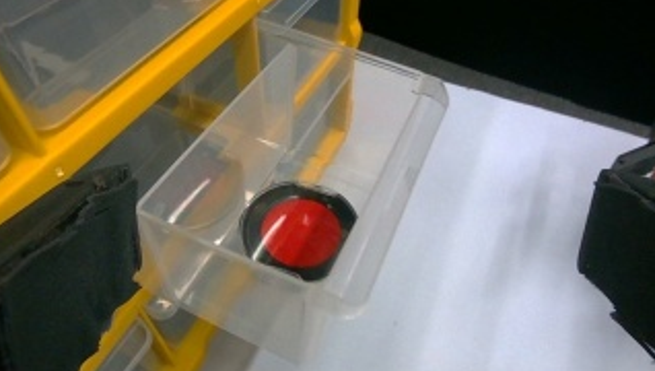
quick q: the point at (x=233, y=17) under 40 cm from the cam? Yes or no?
yes
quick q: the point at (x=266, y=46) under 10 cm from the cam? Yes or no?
no
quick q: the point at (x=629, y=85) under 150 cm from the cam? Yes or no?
yes
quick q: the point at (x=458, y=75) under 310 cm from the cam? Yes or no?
yes
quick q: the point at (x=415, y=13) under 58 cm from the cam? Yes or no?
no
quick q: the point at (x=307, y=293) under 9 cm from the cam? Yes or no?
no
